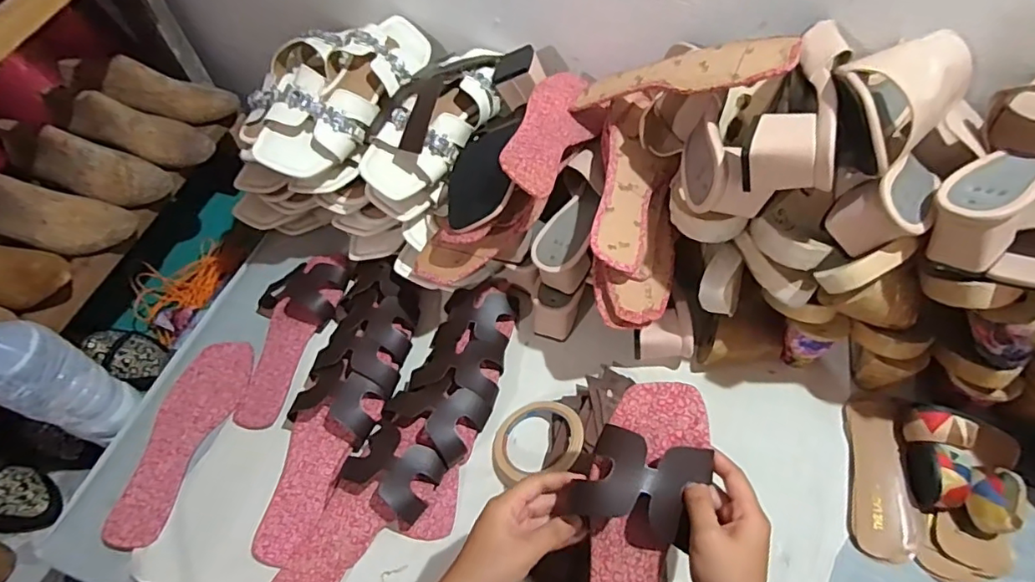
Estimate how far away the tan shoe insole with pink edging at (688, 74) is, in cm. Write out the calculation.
Endpoints: (588, 87), (799, 53)
Physical span ≈ 20.5 cm
Apparent span = √((799 - 588)² + (87 - 53)²) = 214 px
Focal length ≈ 550 px
Depth = focal length × physical span / apparent span = 550 × 20.5 / 214 = 52.7 cm
